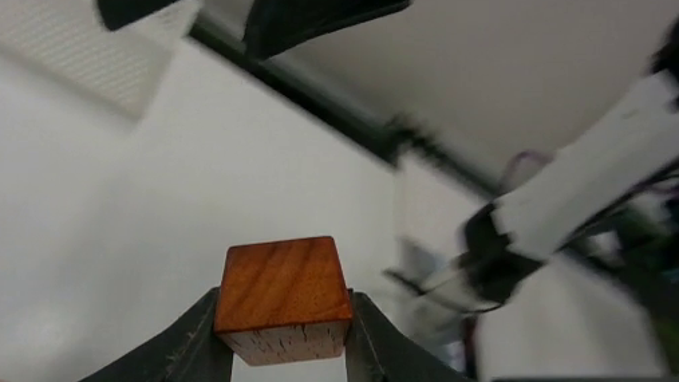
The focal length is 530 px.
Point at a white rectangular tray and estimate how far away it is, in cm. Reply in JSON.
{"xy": [66, 23], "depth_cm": 50.1}
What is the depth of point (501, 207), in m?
0.544
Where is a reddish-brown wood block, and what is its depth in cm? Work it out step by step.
Position in the image: (281, 298)
Endpoints: (216, 309), (348, 295)
Size in the image = √((348 - 216)² + (309 - 295)²) = 133 px
Actual size ≈ 3.2 cm
Depth = focal length · actual size / size in the image = 530 · 3.2 / 133 = 12.8 cm
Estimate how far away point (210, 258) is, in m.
0.519
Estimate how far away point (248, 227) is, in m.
0.572
